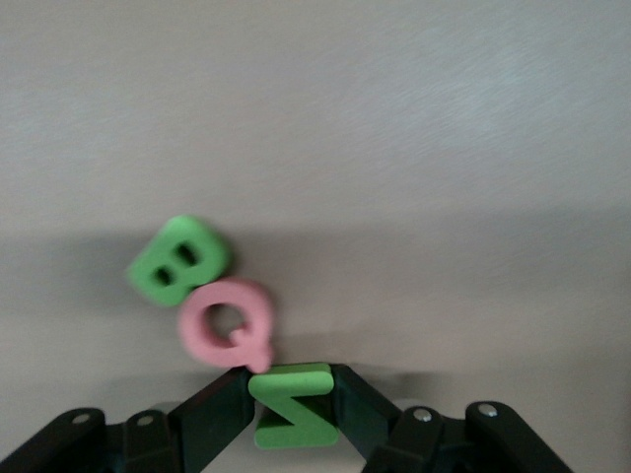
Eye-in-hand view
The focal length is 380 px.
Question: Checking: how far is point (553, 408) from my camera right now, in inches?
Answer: About 5.8 in

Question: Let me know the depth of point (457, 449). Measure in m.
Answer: About 0.095 m

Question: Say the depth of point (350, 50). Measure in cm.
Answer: About 13.4 cm

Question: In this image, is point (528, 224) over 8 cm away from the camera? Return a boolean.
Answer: True

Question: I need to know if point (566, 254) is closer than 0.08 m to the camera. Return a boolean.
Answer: False

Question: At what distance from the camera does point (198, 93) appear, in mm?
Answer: About 137 mm

